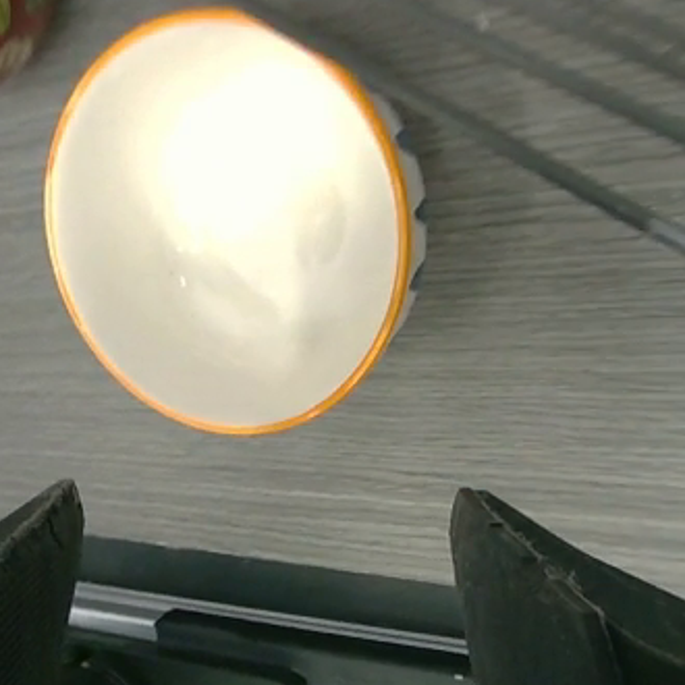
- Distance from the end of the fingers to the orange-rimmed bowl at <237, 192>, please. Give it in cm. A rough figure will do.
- About 12 cm
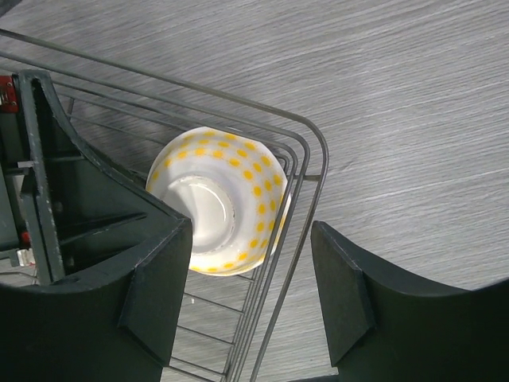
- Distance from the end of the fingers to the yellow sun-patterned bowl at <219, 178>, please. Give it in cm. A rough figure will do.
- About 6 cm
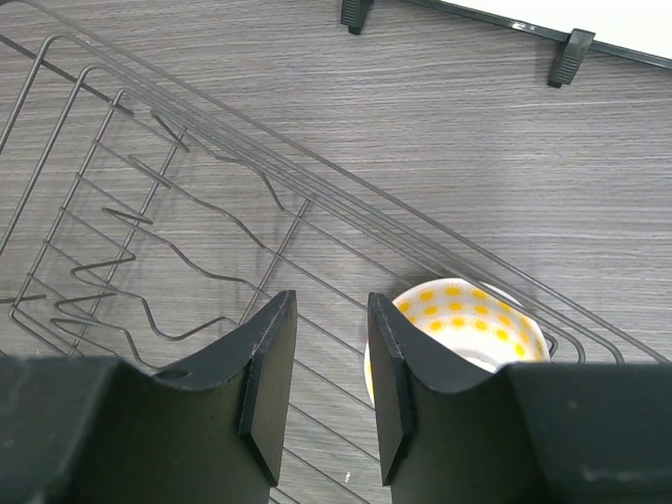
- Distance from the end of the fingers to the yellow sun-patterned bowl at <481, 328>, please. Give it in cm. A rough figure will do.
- About 16 cm
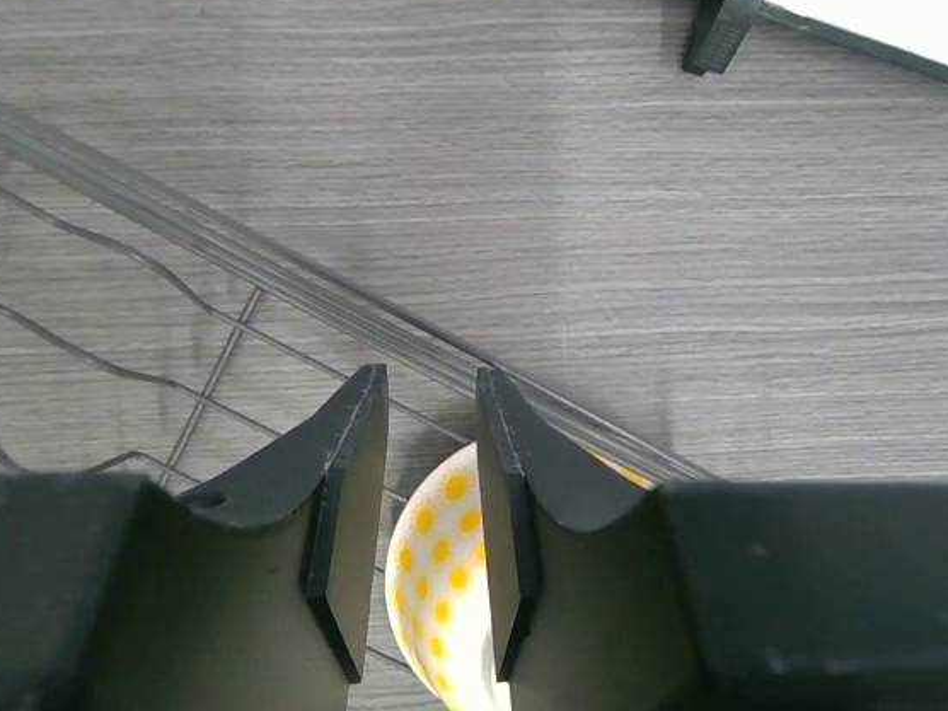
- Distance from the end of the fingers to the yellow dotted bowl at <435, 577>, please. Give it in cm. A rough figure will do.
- About 9 cm
